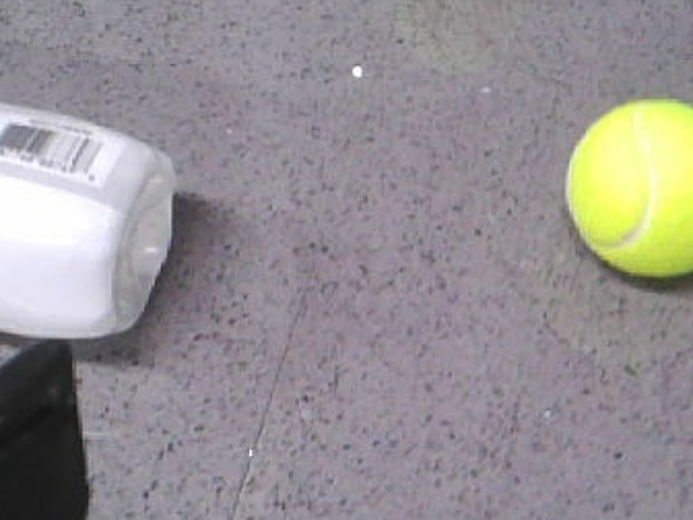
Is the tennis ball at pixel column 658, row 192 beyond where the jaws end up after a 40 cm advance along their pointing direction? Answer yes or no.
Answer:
No
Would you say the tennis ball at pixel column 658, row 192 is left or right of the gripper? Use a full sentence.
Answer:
It's right for the tennis ball at pixel column 658, row 192.
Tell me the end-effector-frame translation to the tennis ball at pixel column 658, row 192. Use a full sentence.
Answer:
The gripper should go 8.3 cm right, 7.9 cm down and 23.2 cm forward.
